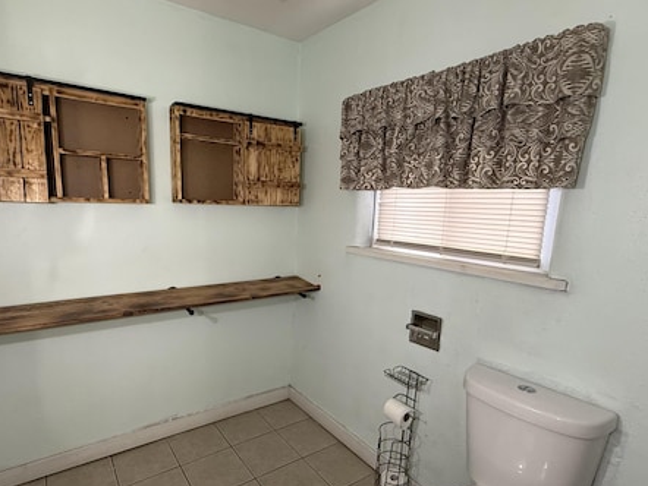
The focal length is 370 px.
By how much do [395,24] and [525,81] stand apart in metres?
0.83

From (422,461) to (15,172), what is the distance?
2318 mm

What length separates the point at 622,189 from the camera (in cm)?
121

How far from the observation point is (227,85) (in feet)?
7.36

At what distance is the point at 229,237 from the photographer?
232 centimetres

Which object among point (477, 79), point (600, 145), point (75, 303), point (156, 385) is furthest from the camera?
point (156, 385)

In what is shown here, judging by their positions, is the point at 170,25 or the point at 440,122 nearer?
the point at 440,122

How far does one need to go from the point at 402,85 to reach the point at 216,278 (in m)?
1.50

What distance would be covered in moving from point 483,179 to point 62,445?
2.43 metres

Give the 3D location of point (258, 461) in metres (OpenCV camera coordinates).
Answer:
(-0.38, 1.27, 2.01)

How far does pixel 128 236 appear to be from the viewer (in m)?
1.95

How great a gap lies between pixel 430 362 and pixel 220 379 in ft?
4.54

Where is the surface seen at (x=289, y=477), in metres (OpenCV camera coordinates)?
(-0.20, 1.29, 1.91)

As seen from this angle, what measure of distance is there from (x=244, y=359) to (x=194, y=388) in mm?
371

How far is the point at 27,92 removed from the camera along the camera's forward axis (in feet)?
5.16

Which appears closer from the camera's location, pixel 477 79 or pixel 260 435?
pixel 477 79

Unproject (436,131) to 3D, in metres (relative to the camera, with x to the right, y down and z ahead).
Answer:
(0.46, -0.46, 1.63)

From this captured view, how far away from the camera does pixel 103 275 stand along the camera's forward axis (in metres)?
1.88

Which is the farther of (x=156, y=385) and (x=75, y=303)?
(x=156, y=385)

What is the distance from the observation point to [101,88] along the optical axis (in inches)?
72.0

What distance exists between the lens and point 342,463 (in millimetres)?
2057

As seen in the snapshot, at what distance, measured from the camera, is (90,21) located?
1.79 meters

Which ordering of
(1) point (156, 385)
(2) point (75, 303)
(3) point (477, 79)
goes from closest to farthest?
(3) point (477, 79)
(2) point (75, 303)
(1) point (156, 385)
